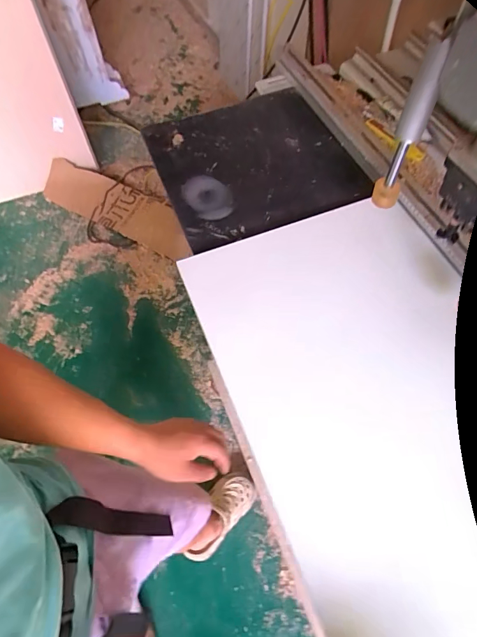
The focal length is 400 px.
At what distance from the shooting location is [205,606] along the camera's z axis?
1126 mm

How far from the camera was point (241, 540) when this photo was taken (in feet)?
3.976

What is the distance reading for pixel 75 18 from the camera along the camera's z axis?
67.95 inches

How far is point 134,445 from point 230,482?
2.721ft

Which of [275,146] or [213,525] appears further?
[213,525]

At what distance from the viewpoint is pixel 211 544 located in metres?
1.161

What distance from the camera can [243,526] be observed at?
1.231m

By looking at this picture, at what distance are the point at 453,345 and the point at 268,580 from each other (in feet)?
2.952

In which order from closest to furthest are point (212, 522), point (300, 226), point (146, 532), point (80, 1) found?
point (146, 532) < point (300, 226) < point (212, 522) < point (80, 1)

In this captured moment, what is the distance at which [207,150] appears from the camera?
0.838 m

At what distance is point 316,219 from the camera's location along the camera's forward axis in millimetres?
712

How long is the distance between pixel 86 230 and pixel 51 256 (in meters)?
0.195

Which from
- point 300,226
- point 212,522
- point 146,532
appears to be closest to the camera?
point 146,532

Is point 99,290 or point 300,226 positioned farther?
point 99,290

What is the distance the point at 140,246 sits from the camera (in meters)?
1.756

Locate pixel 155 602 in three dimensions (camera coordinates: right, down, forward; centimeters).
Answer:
(-23.5, 80.8, 112.7)

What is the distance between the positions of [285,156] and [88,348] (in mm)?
1095

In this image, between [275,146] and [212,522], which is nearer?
[275,146]

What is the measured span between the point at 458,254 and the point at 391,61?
2.096 feet

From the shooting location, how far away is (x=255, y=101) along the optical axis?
92.7 centimetres

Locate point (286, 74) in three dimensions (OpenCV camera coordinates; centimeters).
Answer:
(11.1, -56.9, 92.3)

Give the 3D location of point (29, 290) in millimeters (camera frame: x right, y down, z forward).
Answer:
(-876, -116, 1658)

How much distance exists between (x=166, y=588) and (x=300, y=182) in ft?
3.809
